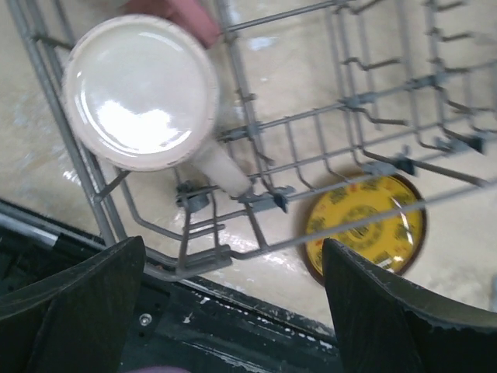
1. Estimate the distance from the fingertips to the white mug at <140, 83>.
Distance is 0.086 m.
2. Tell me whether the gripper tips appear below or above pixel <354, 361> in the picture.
The gripper tips appear above pixel <354, 361> in the picture.
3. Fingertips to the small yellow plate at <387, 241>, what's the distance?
roughly 0.304 m
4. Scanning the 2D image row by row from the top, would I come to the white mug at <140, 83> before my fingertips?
Yes.
